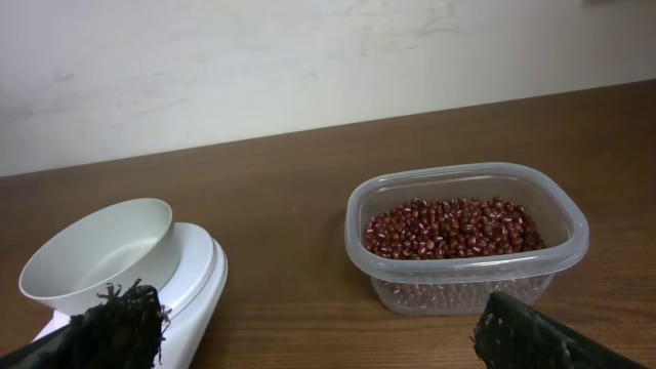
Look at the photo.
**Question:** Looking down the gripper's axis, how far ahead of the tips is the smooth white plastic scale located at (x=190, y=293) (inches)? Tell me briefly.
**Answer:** 5.6 inches more.

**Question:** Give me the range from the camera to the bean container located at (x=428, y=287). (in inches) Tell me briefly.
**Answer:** Roughly 8.9 inches from the viewpoint.

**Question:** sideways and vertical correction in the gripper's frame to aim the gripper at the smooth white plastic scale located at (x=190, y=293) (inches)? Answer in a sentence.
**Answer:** The gripper should go 4.5 inches left and 5.0 inches down.

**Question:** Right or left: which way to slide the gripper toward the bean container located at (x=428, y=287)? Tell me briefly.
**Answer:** Easy: right.

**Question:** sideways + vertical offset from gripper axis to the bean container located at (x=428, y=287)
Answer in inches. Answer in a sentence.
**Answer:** The alignment correction needed for the bean container located at (x=428, y=287) in the tool frame is 2.8 inches right and 3.4 inches down.

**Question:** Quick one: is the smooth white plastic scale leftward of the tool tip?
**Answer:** yep

